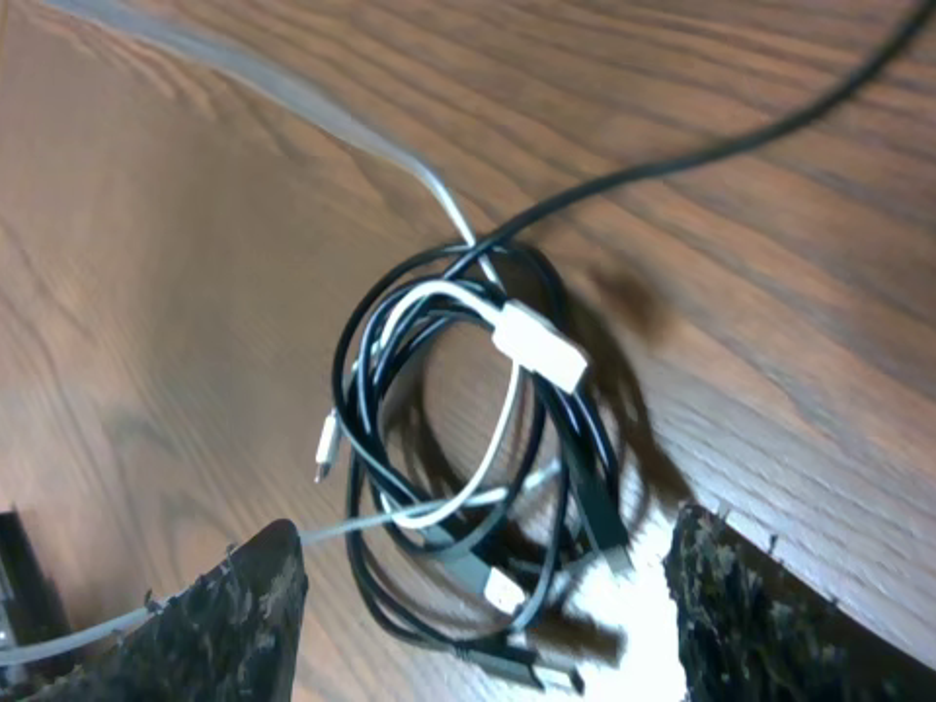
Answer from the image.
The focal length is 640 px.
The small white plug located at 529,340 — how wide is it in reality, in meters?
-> 0.014 meters
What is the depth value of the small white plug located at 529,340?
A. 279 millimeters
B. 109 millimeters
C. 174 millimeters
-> C
